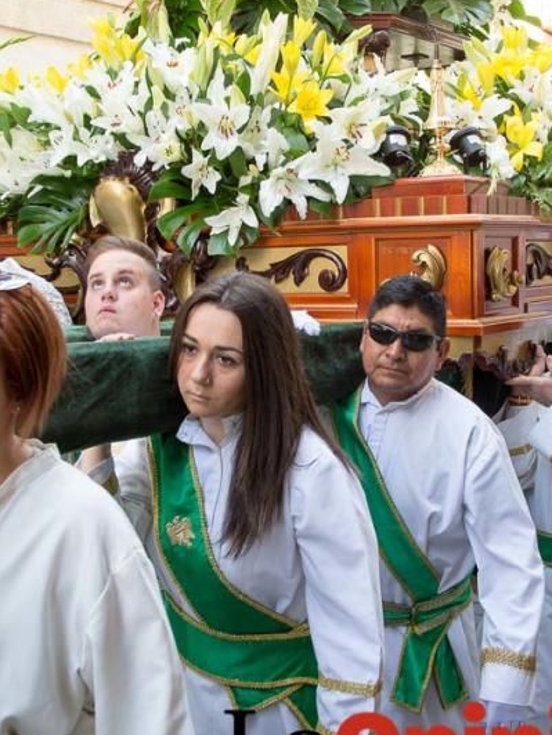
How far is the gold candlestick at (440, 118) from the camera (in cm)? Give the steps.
Edge pixels: (433, 61), (452, 176)
True span ≈ 34.0 cm
Apparent span = √((452 - 433)² + (176 - 61)²) = 117 px
Focal length ≈ 1170 px
Distance from the camera = focal length × true span / apparent span = 1170 × 34.0 / 117 = 340.0 cm
